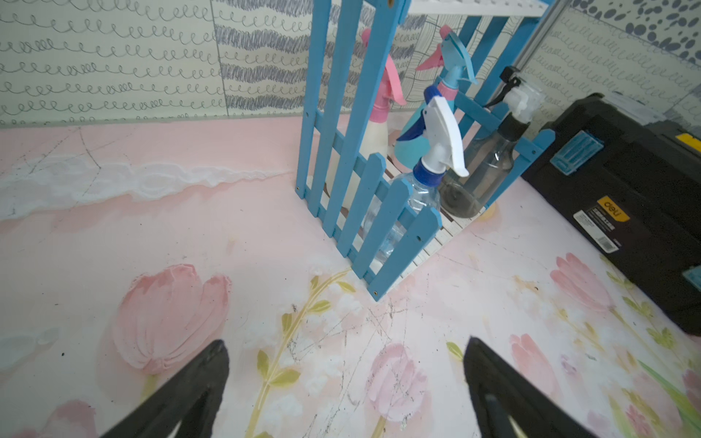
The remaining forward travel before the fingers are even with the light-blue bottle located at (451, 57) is 34.8 cm.
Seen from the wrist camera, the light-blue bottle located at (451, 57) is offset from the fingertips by 15.2 cm right.
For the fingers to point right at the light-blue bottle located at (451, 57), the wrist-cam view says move up.
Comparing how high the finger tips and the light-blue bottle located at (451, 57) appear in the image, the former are lower.
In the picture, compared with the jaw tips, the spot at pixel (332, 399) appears lower.
